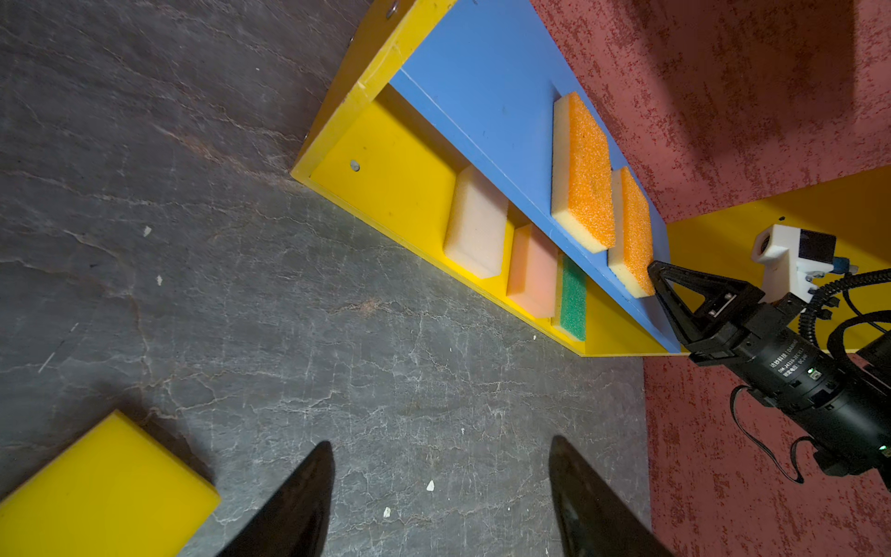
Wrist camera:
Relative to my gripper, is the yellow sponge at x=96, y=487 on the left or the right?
Looks like left.
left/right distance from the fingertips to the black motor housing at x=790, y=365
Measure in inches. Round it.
11 inches right to line up with the black motor housing at x=790, y=365.
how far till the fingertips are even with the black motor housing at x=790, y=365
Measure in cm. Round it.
I'd say 14 centimetres.
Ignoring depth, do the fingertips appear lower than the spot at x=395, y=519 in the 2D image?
No.
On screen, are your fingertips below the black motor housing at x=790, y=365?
Yes.
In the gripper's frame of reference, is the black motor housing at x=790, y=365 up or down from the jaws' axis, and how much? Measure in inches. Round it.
For the arm to point straight at the black motor housing at x=790, y=365, its up/down shift in the tool frame is 4 inches down.
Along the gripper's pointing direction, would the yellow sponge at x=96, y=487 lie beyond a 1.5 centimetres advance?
yes
